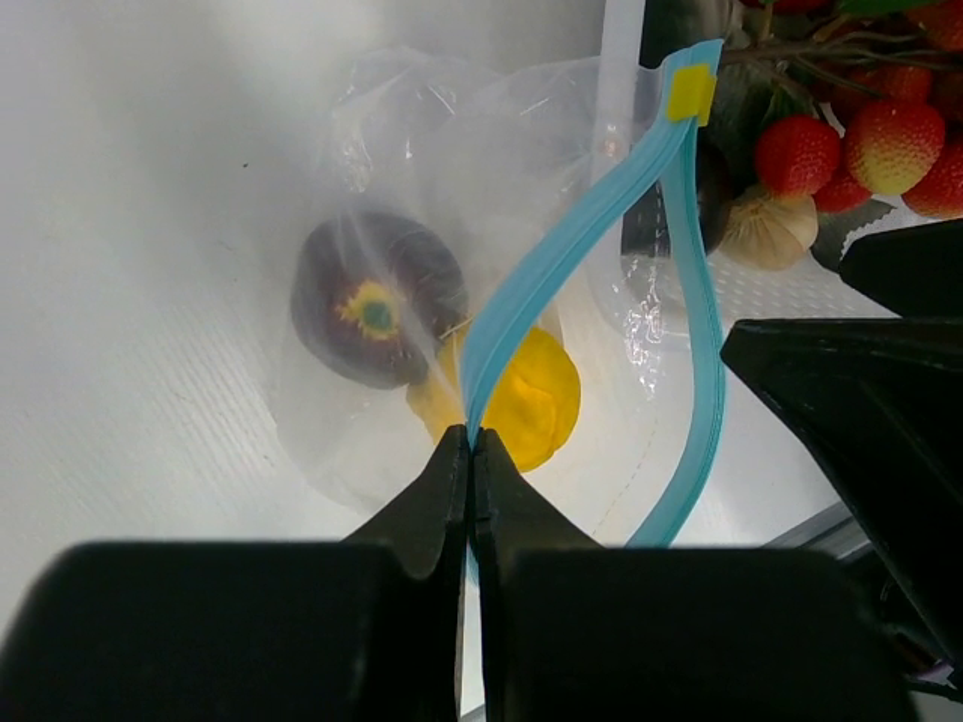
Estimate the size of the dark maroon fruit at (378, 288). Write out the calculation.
Real size ≈ 8.4 cm
Opposite edges: (328, 365), (420, 226)
Apparent size = √((420 − 328)² + (365 − 226)²) = 167 px
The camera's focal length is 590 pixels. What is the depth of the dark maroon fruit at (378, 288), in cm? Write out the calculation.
Distance from the camera = focal length × real size / apparent size = 590 × 8.4 / 167 = 29.7 cm
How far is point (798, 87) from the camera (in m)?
0.253
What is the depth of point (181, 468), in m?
0.296
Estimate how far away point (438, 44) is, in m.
0.275
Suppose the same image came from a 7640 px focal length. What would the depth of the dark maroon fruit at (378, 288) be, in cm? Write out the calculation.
Distance from the camera = focal length × real size / apparent size = 7640 × 8.4 / 167 = 384.3 cm
